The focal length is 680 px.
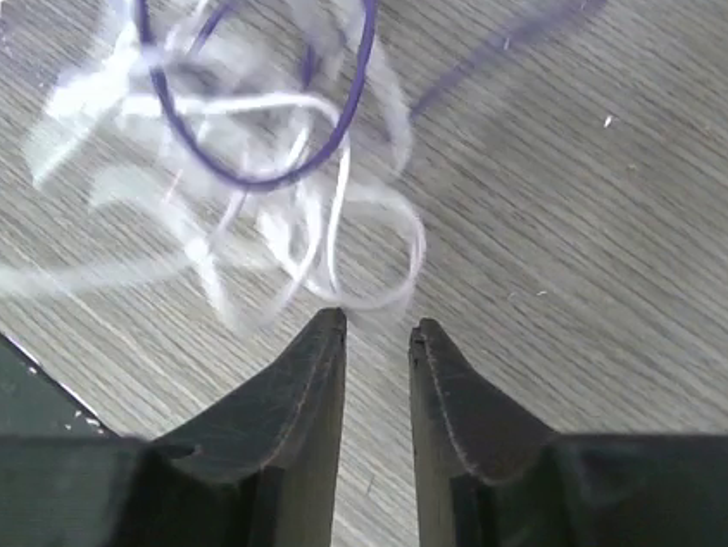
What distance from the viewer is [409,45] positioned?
188mm

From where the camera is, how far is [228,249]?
211 mm

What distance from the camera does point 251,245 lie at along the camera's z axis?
0.209 metres

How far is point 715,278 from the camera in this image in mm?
174

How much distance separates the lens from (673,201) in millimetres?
174

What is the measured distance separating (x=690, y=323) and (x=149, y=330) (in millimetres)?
163

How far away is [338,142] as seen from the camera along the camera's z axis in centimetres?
19.7

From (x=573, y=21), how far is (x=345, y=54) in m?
0.064

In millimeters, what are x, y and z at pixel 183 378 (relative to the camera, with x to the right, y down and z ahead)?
(-58, 34, 221)

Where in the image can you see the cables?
[249,133]

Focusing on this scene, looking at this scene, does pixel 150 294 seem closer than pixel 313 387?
No

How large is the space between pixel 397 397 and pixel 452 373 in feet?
0.316

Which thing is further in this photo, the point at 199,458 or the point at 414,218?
the point at 414,218

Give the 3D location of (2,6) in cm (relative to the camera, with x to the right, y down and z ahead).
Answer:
(-11.9, -8.8, 22.3)

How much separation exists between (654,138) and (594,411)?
2.98 inches

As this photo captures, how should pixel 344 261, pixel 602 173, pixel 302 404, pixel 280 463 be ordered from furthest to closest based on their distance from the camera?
1. pixel 344 261
2. pixel 602 173
3. pixel 302 404
4. pixel 280 463

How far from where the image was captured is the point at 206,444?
8.0 cm

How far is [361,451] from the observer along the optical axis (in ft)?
0.678
